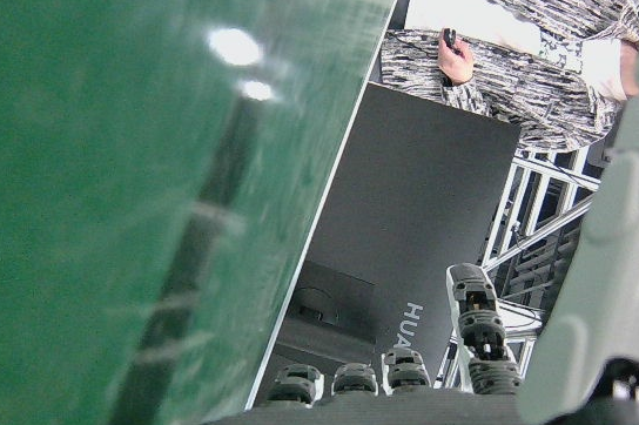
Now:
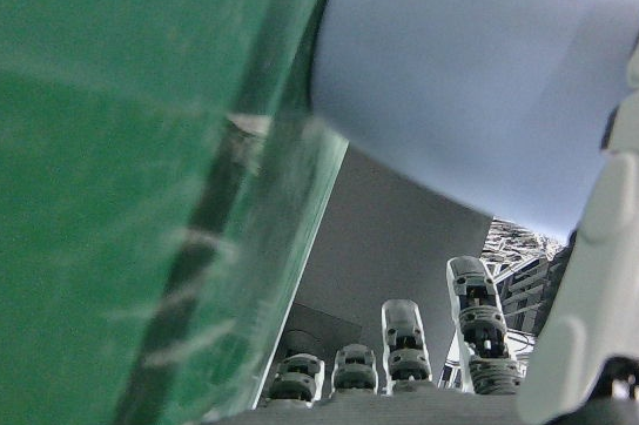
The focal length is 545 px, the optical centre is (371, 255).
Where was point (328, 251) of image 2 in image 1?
[340, 209]
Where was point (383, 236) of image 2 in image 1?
[395, 194]
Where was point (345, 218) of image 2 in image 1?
[358, 176]
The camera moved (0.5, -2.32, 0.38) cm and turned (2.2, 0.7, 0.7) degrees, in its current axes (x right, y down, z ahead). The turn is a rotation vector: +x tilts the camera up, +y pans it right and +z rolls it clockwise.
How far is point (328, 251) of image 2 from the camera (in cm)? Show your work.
Same point in image 1: (340, 209)
Lens distortion: small
Corrected for the turn = (340, 209) rotated by (-2.2, -0.7, -0.7) degrees = (333, 230)
Parallax in y = 230 - 251 = -21 px
Pixels from centre = 230 - 255 = -25 px
Depth = (focal length * move down - pixels from centre * move ahead) / parallax = (545 * (-2.32) - (-25) * 0.38) / (-21) = (-1264.4 - (-9.5)) / (-21) = -1254.9 / (-21) = 59.8 cm
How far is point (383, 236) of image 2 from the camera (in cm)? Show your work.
Same point in image 1: (395, 194)
Lens distortion: small
Corrected for the turn = (395, 194) rotated by (-2.2, -0.7, -0.7) degrees = (388, 215)
Parallax in y = 215 - 236 = -21 px
Pixels from centre = 215 - 255 = -40 px
Depth = (focal length * move down - pixels from centre * move ahead) / parallax = (545 * (-2.32) - (-40) * 0.38) / (-21) = (-1264.4 - (-15.2)) / (-21) = -1249.2 / (-21) = 59.5 cm
